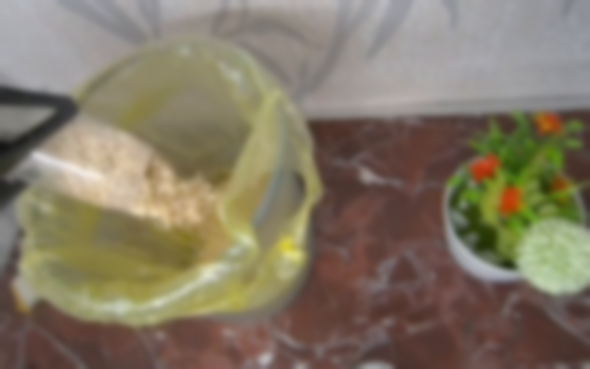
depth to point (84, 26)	582mm
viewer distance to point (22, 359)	601mm
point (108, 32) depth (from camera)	589mm
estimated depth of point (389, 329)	500mm
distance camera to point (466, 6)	484mm
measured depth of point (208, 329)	553mm
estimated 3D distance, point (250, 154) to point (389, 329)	326mm
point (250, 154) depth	300mm
